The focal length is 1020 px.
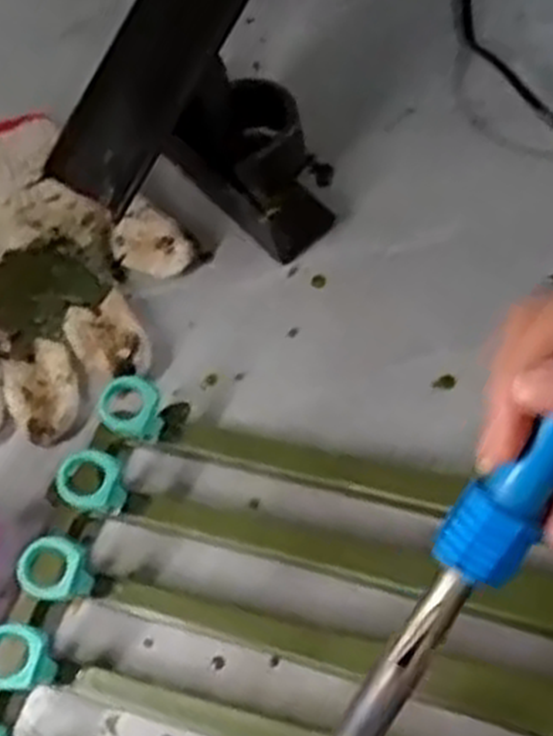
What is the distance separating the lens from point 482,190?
0.529 m

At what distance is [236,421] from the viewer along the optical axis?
0.482 m

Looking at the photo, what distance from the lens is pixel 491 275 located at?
515 mm

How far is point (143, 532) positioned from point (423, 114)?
0.272 m

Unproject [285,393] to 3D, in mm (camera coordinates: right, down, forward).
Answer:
(5, 12, 482)

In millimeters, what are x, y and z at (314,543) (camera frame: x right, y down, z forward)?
(16, 76, 437)

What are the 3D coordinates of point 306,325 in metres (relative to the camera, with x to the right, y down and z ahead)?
(0.015, -0.021, 0.506)

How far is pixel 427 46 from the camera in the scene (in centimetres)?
58.9

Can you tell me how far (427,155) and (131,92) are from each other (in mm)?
157

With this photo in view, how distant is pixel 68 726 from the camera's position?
17.05 inches

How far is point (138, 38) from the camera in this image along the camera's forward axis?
19.55 inches

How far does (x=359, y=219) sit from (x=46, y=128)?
0.183 metres

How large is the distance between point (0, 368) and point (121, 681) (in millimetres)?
176

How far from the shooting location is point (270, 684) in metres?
0.422

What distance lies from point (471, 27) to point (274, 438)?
29.6 centimetres

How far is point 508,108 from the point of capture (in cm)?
53.8

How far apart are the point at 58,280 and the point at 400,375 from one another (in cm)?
18.5

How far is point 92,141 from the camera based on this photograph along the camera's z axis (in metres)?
0.505
